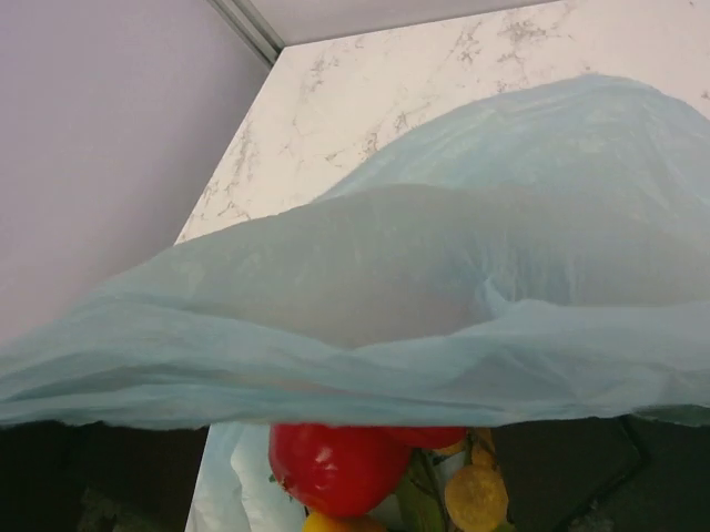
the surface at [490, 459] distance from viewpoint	210 millimeters
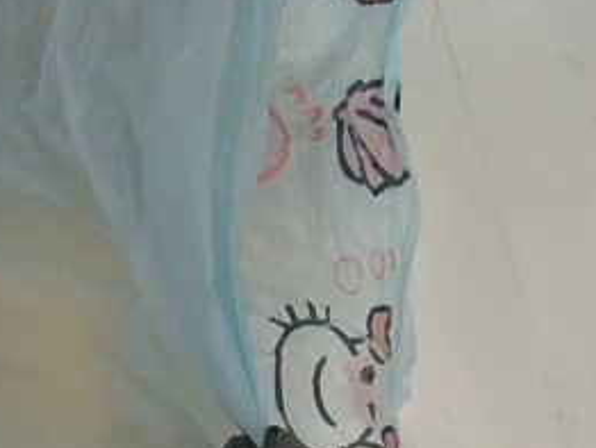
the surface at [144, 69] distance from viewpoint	327 millimeters
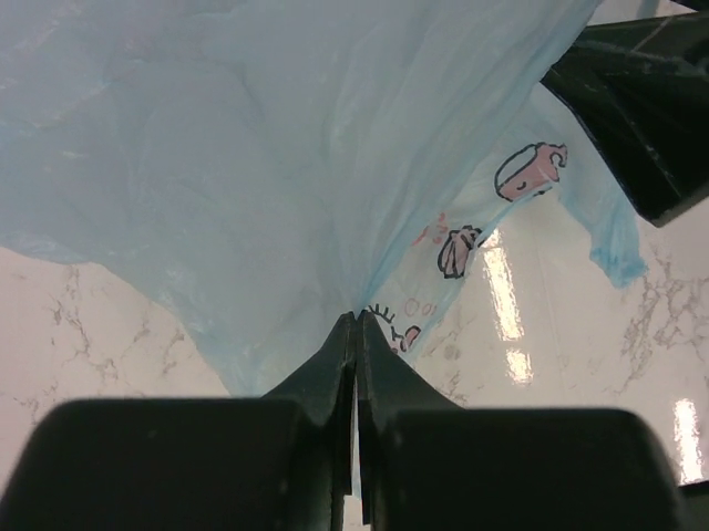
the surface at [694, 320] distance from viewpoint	327 millimeters
